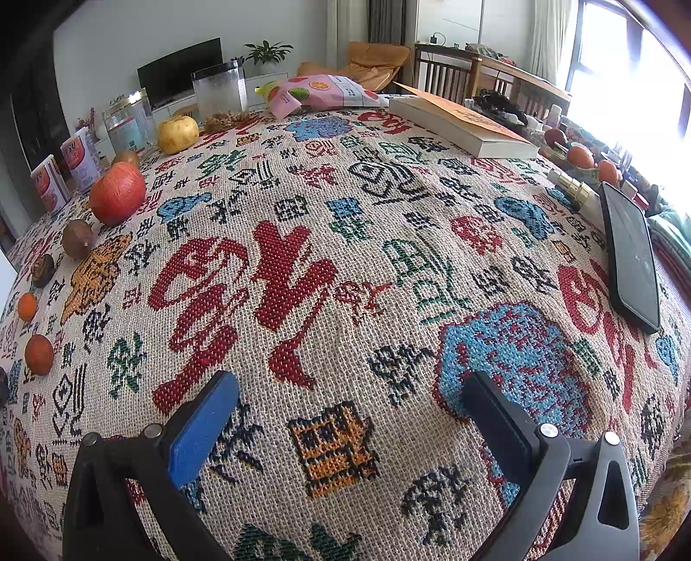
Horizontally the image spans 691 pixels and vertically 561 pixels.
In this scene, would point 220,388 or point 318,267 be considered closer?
point 220,388

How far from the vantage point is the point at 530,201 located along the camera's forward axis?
200mm

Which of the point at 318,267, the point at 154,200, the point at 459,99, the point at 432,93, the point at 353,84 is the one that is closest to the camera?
the point at 318,267

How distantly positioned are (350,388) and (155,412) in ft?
0.323

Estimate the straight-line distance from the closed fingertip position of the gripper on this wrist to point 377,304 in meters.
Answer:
0.036

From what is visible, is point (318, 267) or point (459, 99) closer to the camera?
point (318, 267)

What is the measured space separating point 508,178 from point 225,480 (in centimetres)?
33.9

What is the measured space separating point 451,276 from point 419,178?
0.102 metres

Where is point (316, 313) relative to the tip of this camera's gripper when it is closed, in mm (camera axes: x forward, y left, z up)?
(2, 18, 29)

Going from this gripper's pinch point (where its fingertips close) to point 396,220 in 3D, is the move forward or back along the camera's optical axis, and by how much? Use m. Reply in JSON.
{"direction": "forward", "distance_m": 0.047}

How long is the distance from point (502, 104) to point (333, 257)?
0.769 metres

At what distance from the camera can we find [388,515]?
76 mm

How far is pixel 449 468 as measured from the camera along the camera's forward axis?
3.42 inches

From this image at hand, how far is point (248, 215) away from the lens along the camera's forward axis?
0.587ft

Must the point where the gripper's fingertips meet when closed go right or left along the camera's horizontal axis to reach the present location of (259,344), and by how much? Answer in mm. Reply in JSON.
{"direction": "left", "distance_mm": 44}

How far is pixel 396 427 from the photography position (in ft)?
0.325

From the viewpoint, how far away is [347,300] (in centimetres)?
13.6

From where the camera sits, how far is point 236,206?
177 mm

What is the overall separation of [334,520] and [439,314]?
108mm

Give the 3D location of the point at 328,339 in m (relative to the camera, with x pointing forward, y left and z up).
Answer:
(0.123, 0.010, -0.020)

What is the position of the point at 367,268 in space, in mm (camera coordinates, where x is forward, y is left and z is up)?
(149, -10, 16)

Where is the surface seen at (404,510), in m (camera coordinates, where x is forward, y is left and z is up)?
(0.077, -0.021, -0.083)

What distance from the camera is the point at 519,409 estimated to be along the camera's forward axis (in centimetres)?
7.2

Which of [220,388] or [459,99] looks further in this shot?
[459,99]

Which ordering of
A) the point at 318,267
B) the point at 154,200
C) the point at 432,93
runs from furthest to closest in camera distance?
the point at 432,93, the point at 154,200, the point at 318,267

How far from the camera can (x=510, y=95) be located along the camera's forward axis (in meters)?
1.916

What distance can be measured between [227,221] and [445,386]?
0.576 feet
